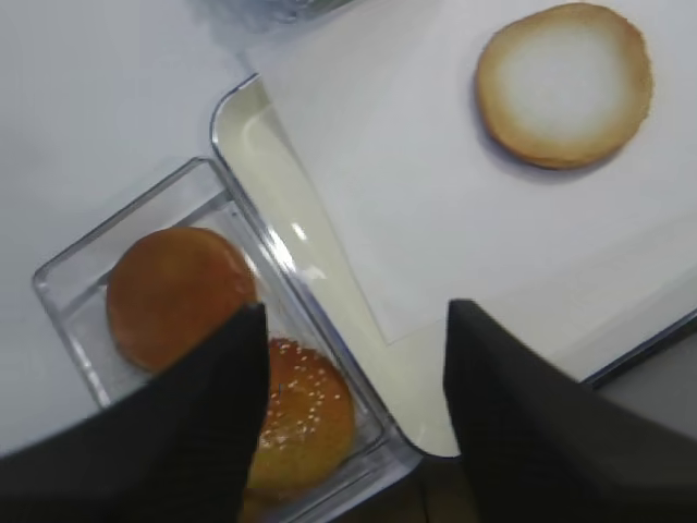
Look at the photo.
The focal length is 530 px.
[request] Depth estimate for the spot at pixel 432,163, please. I need it in millimeters.
[reply] 336
[request] How far is the spot at pixel 277,166 to the spot at pixel 45,112? I need it in millimeters.
[reply] 182
[request] Find the depth of the spot at pixel 147,16. I need it in millimeters.
[reply] 383
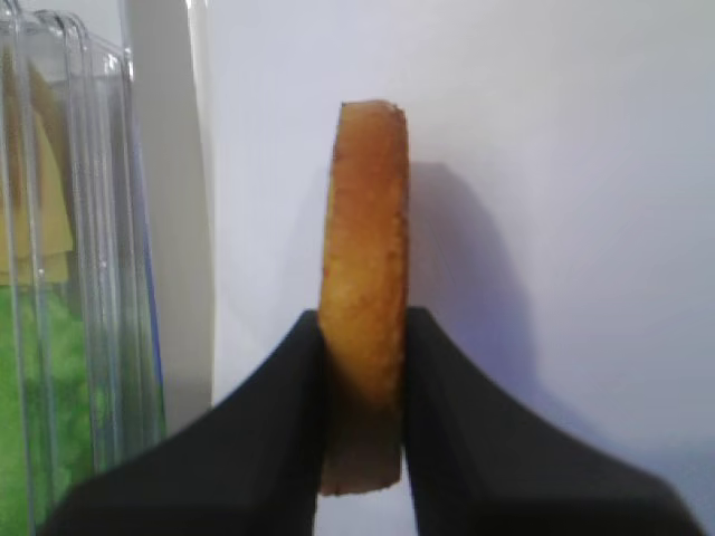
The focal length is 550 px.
[request] Depth estimate for the spot at pixel 304,459, please. I need it in millimeters.
[reply] 81
[request] How far is the spot at pixel 244,452 to the spot at pixel 162,61? I need it in millimeters.
[reply] 169
[request] Find the depth of the spot at pixel 457,343. I need it in millimeters.
[reply] 185
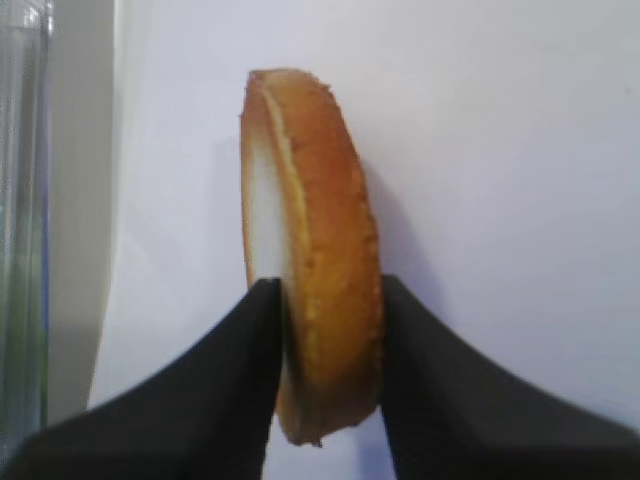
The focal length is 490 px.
[request] Depth estimate for the spot at pixel 351,98, please. I need it in millimeters.
[reply] 179
[request] How far is the spot at pixel 136,393 to the spot at pixel 562,303? I need it in millimeters.
[reply] 147
[request] Find the depth of the spot at pixel 369,128. I need it in millimeters.
[reply] 178
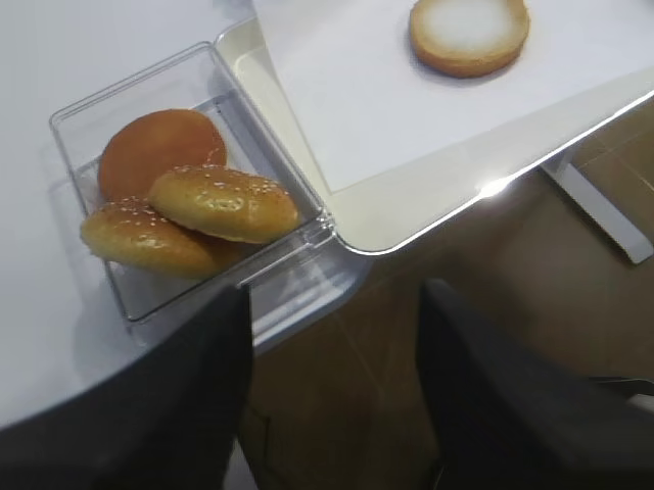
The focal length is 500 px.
[request] Depth estimate for the spot at pixel 316,309, please. I need it in millimeters.
[reply] 335
[request] How far is the spot at pixel 263,157 to the spot at pixel 335,438? I need it in millimeters.
[reply] 840
[request] Find the depth of the spot at pixel 264,380. I need it in millimeters.
[reply] 1132
